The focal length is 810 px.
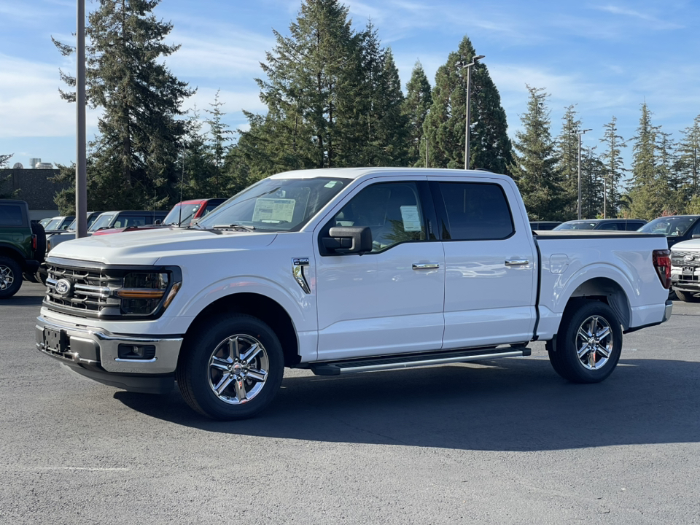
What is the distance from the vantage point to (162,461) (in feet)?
17.1

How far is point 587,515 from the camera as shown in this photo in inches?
173

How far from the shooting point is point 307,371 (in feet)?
29.0

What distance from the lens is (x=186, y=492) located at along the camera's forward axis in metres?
4.64

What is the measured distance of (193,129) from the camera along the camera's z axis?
56562mm

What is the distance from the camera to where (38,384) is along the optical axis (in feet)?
24.9

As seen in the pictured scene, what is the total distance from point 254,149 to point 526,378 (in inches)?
1625

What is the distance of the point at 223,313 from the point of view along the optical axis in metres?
6.32

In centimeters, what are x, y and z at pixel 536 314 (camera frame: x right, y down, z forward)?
(179, 50, 775)

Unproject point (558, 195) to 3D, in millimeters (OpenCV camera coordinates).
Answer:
(19424, -6293, 75312)

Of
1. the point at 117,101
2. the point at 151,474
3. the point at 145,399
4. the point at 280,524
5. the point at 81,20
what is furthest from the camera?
the point at 117,101

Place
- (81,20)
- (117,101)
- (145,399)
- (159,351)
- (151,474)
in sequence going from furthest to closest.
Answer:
(117,101) > (81,20) > (145,399) > (159,351) > (151,474)

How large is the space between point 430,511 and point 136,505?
1606mm

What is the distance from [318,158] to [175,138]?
12343 mm

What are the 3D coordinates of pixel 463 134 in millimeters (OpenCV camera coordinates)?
(9737, -10989, 69312)

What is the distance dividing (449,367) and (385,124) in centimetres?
4495

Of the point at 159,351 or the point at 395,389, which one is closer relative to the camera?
the point at 159,351

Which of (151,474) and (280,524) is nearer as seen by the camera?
(280,524)

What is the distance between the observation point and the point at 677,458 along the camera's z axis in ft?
18.3

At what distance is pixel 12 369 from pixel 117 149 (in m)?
49.8

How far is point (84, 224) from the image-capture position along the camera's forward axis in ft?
59.7

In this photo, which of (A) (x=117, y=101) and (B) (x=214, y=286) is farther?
(A) (x=117, y=101)

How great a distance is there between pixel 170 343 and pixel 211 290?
0.50m
